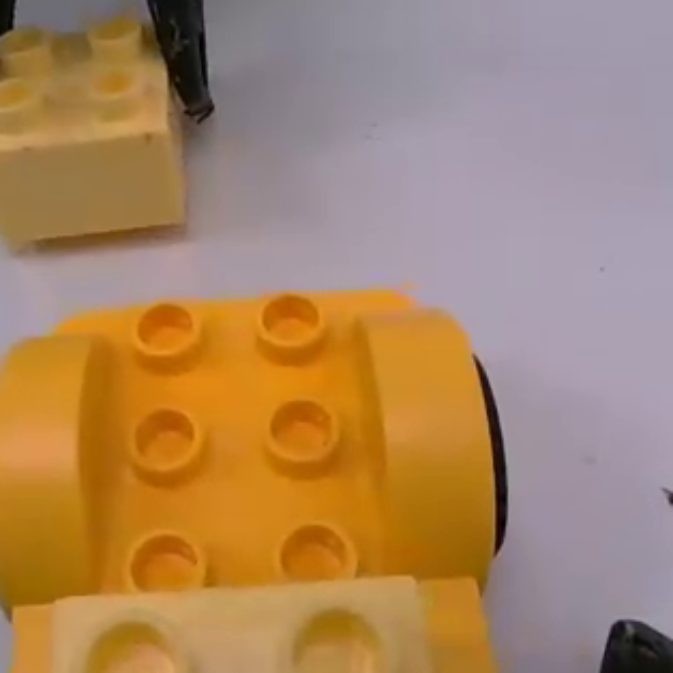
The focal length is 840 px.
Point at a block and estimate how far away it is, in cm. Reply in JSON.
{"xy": [71, 148], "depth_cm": 13.3}
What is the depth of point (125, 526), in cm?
8.9
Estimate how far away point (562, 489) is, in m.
0.116
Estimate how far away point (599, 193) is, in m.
0.147
